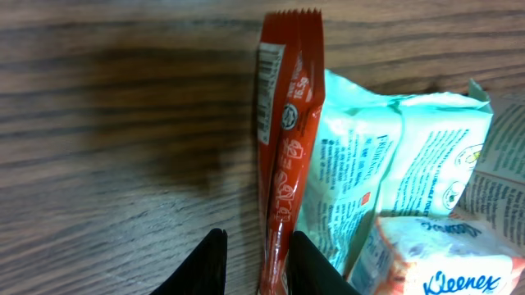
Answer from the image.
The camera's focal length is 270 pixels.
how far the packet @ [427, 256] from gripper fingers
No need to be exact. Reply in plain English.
Roughly 59 millimetres.
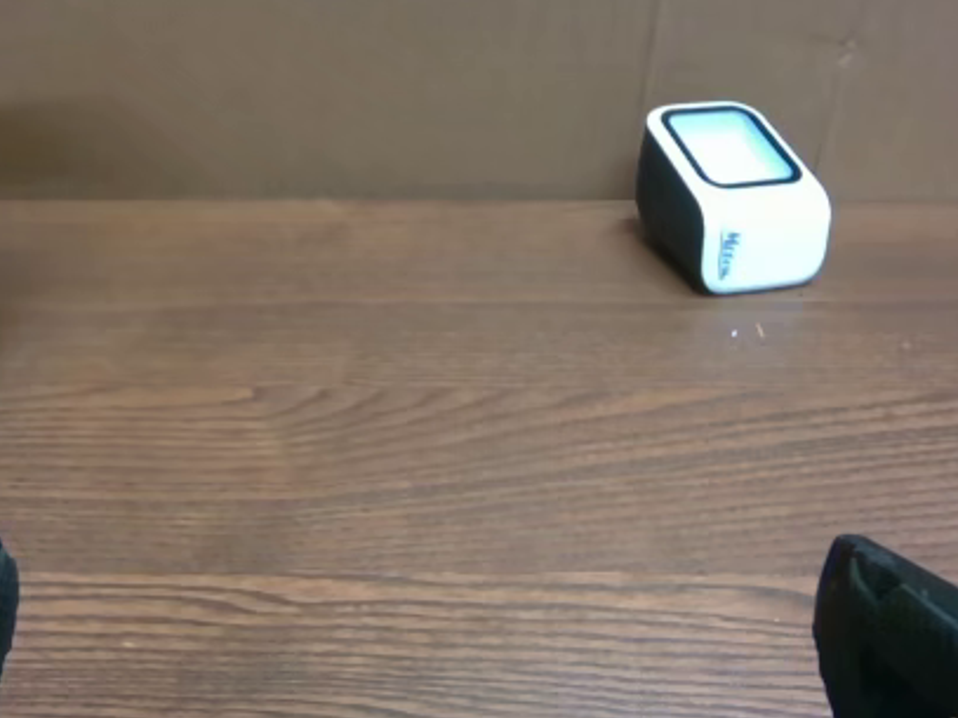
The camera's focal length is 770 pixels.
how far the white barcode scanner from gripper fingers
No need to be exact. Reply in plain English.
Roughly 424 millimetres.
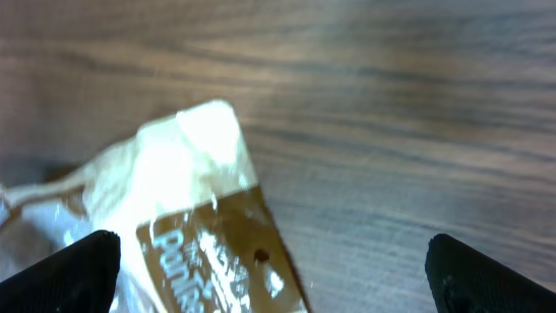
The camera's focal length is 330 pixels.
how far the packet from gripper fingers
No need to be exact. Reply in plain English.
Roughly 91 millimetres.
